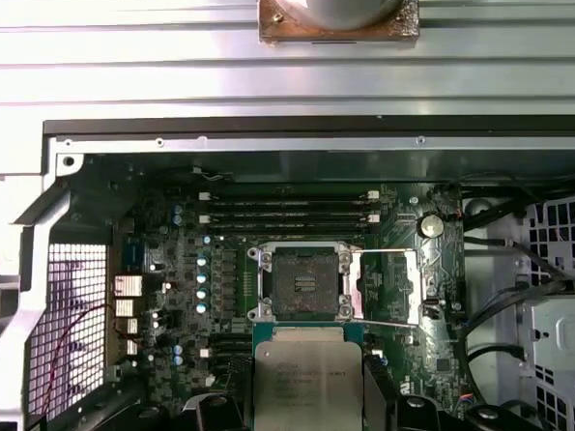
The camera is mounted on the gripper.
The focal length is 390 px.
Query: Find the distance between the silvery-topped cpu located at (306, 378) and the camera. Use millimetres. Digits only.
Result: 149
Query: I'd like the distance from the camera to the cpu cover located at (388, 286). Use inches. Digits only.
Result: 13.4
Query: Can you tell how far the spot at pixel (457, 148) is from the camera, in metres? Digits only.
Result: 0.200
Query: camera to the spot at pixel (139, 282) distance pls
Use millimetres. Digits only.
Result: 316
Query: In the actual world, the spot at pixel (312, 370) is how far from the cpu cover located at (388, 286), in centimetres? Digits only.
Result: 20.8
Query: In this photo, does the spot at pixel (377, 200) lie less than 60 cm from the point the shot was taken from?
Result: yes
